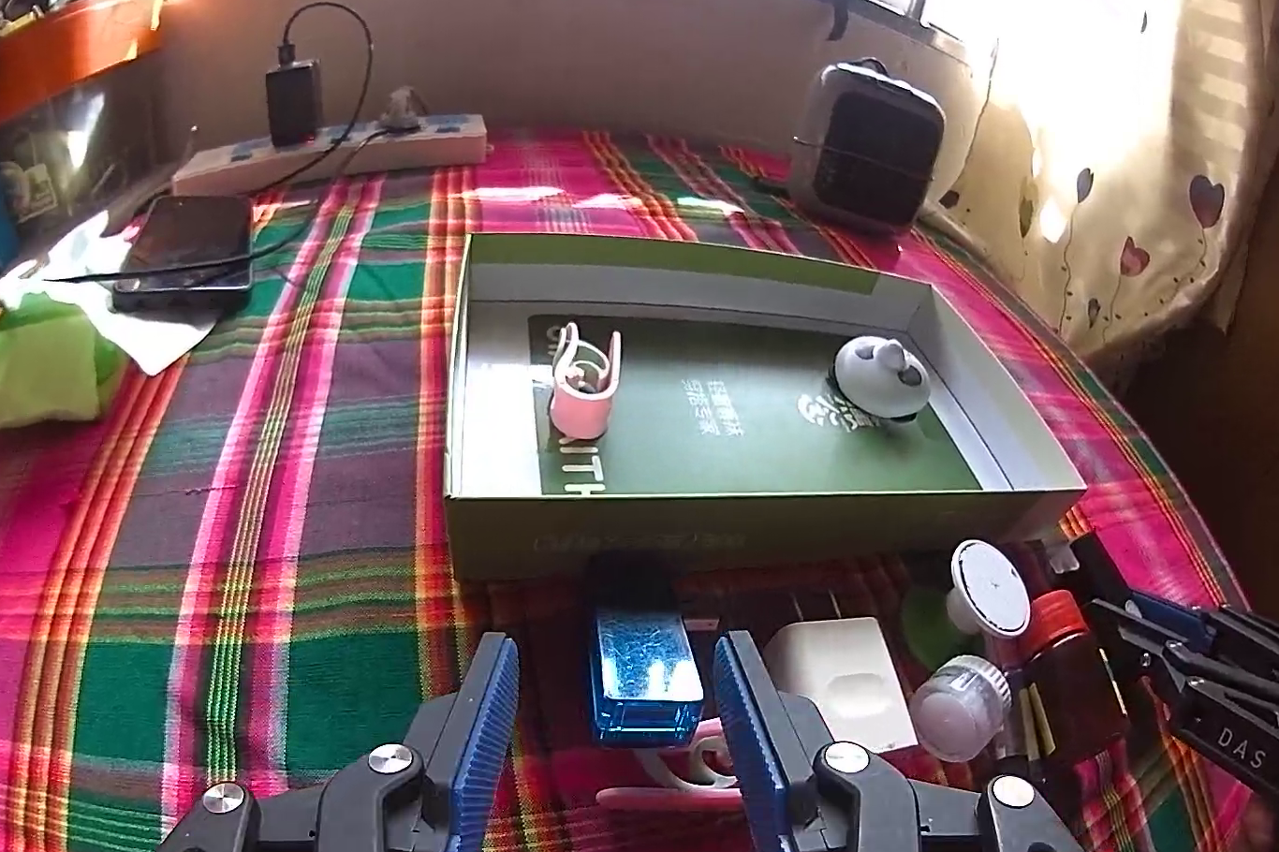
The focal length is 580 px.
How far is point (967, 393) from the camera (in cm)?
24.8
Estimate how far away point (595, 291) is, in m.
0.25
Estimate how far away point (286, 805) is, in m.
0.07
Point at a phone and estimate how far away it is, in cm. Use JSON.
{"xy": [183, 227], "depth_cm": 23.8}
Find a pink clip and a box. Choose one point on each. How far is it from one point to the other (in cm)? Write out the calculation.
Pink clip: at (584, 379), depth ≈ 19.9 cm
Box: at (730, 456), depth ≈ 20.2 cm
Offset across the image ≈ 5.8 cm
Depth offset = 20.2 − 19.9 = 0.3 cm
Straight-line distance = √(offset across the image² + depth offset²) = √(5.8² + 0.3²) = 5.8 cm
